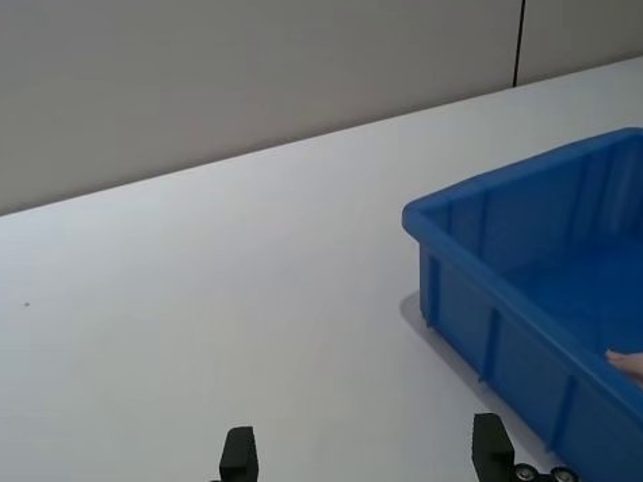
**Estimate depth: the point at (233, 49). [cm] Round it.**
44 cm.

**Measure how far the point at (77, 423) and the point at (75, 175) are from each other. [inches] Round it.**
10 in.

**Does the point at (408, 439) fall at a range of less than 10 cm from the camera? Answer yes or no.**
No.

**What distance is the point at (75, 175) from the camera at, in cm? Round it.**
44 cm.

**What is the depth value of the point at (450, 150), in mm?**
457 mm.

